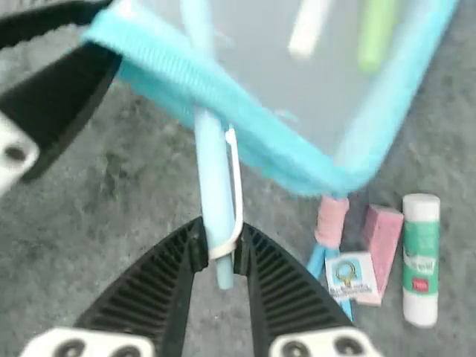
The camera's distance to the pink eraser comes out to 20 cm.
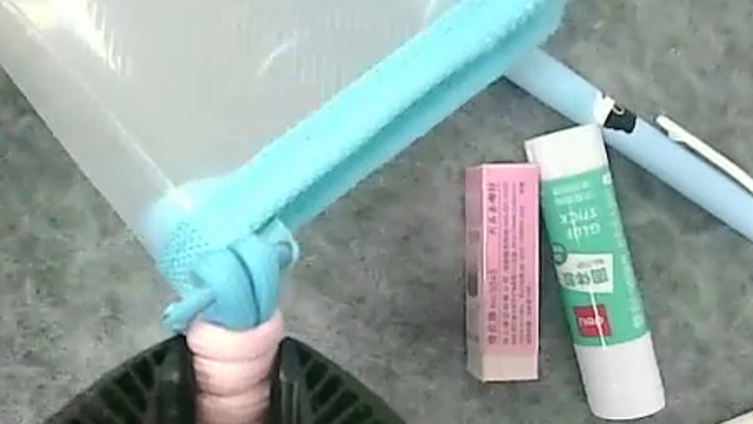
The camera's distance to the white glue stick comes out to 20 cm.
